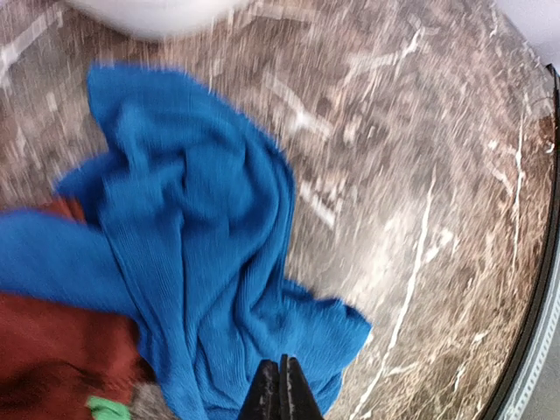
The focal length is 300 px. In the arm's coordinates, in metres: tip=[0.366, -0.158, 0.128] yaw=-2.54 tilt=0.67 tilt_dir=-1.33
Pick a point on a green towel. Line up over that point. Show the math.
Green towel: at (103, 409)
Where the gripper would land: (247, 334)
Offset right in the picture ≈ -0.090 m
Offset up in the picture ≈ -0.057 m
Picture right, in the arm's axes = (cos(yaw), sin(yaw)) = (cos(-2.54), sin(-2.54)) = (-0.824, -0.566)
Picture up, in the arm's axes = (-sin(yaw), cos(yaw)) = (0.566, -0.824)
Move = offset right × picture right + offset up × picture up = -0.090 × (-0.824, -0.566) + (-0.057) × (0.566, -0.824) = (0.042, 0.098) m
New position = tip + move = (0.366, -0.158) + (0.042, 0.098) = (0.408, -0.060) m
Length of the move = √(0.042² + 0.098²) = 0.107 m
Already lined up (within 0.02 m)? 0.107 ≥ 0.02, so no
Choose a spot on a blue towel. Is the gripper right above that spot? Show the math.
Blue towel: at (187, 199)
Where the gripper would land: (247, 334)
Offset right in the picture ≈ -0.033 m
Offset up in the picture ≈ 0.079 m
Picture right, in the arm's axes = (cos(yaw), sin(yaw)) = (cos(-2.54), sin(-2.54)) = (-0.824, -0.566)
Picture up, in the arm's axes = (-sin(yaw), cos(yaw)) = (0.566, -0.824)
Move = offset right × picture right + offset up × picture up = -0.033 × (-0.824, -0.566) + 0.079 × (0.566, -0.824) = (0.072, -0.046) m
New position = tip + move = (0.366, -0.158) + (0.072, -0.046) = (0.438, -0.204) m
Length of the move = √(0.072² + (-0.046)²) = 0.085 m
Lined up (within 0.02 m)? 0.085 ≥ 0.02, so no
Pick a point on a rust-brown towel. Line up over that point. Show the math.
Rust-brown towel: at (65, 354)
Where the gripper would land: (247, 334)
Offset right in the picture ≈ -0.099 m
Offset up in the picture ≈ -0.013 m
Picture right, in the arm's axes = (cos(yaw), sin(yaw)) = (cos(-2.54), sin(-2.54)) = (-0.824, -0.566)
Picture up, in the arm's axes = (-sin(yaw), cos(yaw)) = (0.566, -0.824)
Move = offset right × picture right + offset up × picture up = -0.099 × (-0.824, -0.566) + (-0.013) × (0.566, -0.824) = (0.074, 0.067) m
New position = tip + move = (0.366, -0.158) + (0.074, 0.067) = (0.440, -0.091) m
Length of the move = √(0.074² + 0.067²) = 0.100 m
Already lined up (within 0.02 m)? 0.100 ≥ 0.02, so no
